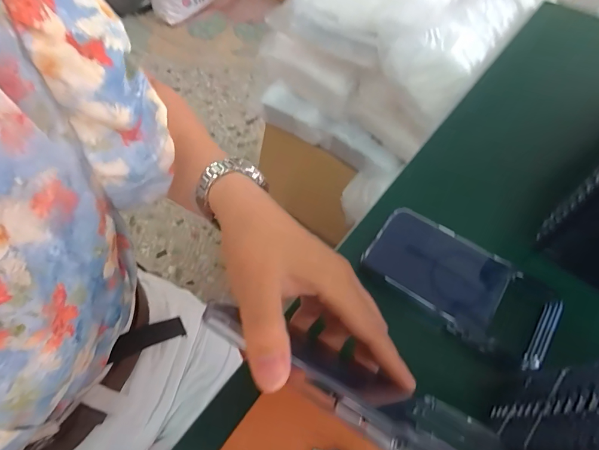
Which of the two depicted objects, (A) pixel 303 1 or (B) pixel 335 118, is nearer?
(A) pixel 303 1

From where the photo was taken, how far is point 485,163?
62.5cm

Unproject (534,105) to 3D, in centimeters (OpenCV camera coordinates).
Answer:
(37.6, -19.2, 56.7)

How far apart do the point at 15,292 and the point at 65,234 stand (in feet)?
0.129

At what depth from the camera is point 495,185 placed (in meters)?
0.620

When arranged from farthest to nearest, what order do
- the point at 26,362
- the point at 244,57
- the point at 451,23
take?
1. the point at 244,57
2. the point at 451,23
3. the point at 26,362

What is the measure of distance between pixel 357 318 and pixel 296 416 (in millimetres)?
126

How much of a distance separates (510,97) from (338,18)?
1.034 ft

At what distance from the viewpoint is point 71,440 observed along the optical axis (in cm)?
32.7

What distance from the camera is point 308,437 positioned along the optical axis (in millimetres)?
272

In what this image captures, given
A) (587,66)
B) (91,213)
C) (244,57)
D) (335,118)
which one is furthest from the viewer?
(244,57)

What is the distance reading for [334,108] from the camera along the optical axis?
2.413 ft

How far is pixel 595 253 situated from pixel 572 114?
0.218 meters

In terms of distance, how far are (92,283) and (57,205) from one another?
0.204 ft

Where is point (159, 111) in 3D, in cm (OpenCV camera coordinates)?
(-9.2, -7.5, 23.3)

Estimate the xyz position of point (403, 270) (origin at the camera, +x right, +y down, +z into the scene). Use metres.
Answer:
(0.097, 0.043, 0.330)

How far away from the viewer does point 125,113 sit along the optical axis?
0.205 m

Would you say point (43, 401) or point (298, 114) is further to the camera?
point (298, 114)

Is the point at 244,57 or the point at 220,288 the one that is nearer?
the point at 220,288

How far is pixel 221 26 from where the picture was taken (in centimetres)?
176.1

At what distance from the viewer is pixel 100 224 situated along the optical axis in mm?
231

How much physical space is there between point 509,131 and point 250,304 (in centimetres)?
59.3

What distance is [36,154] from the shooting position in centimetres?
16.3
